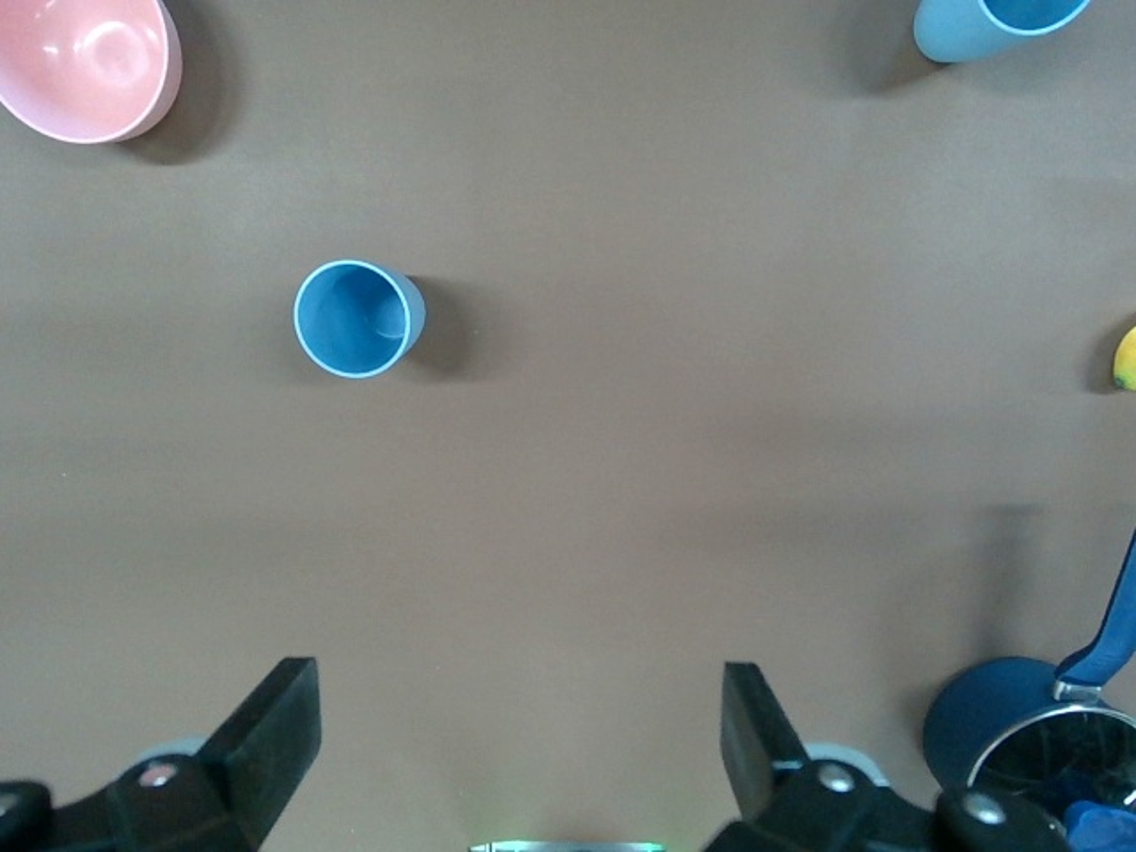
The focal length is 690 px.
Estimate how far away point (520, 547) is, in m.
0.615
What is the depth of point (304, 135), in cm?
53.2
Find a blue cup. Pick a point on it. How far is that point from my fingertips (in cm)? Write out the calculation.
Where the fingertips would meet: at (527, 678), depth ≈ 16.4 cm
Blue cup: at (361, 311), depth ≈ 55.0 cm
Ahead = object depth - fingertip depth = 55.0 - 16.4 = 38.6 cm
Right of the fingertips ≈ -15.9 cm
Down from the fingertips ≈ -15.4 cm
Straight-line distance = √(ahead² + right² + down²) = √(38.6² + (-15.9)² + (-15.4)²) = 44.5 cm
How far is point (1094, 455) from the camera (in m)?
0.590
